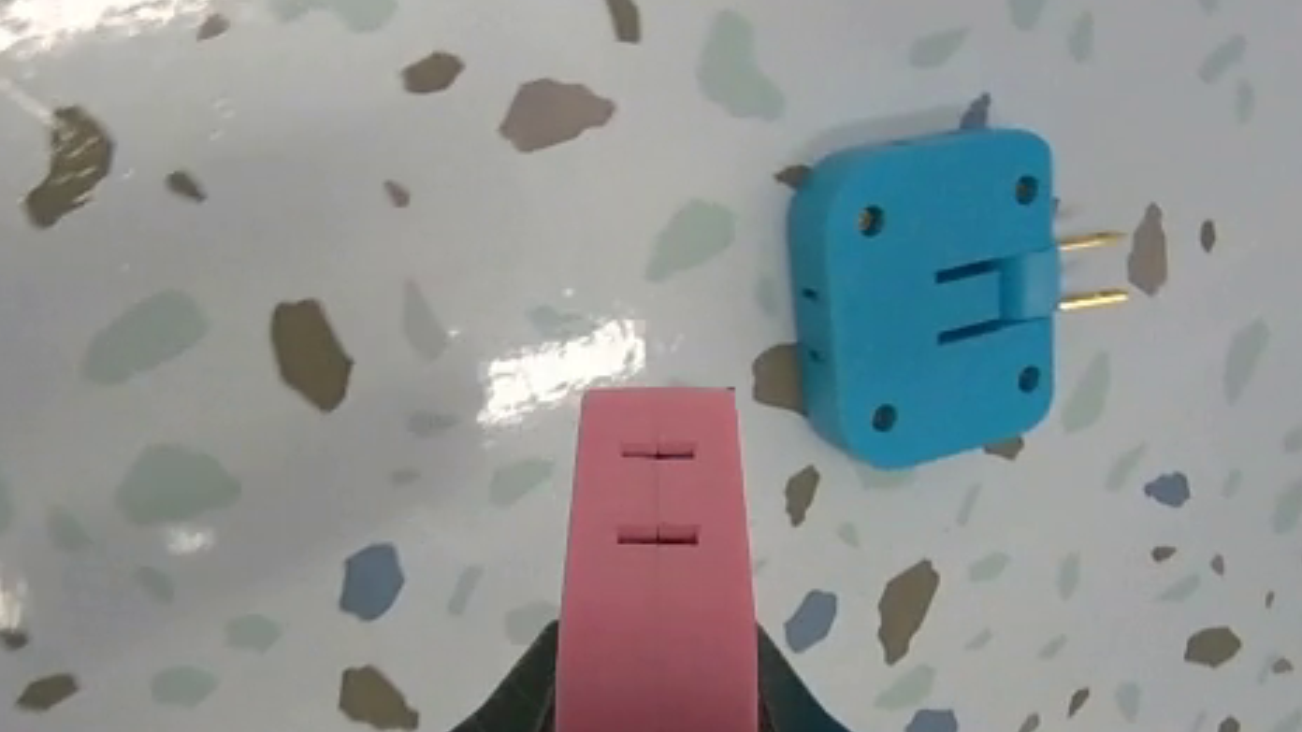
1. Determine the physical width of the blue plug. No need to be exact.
My estimate is 2 in.
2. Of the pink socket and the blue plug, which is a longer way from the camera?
The blue plug is further.
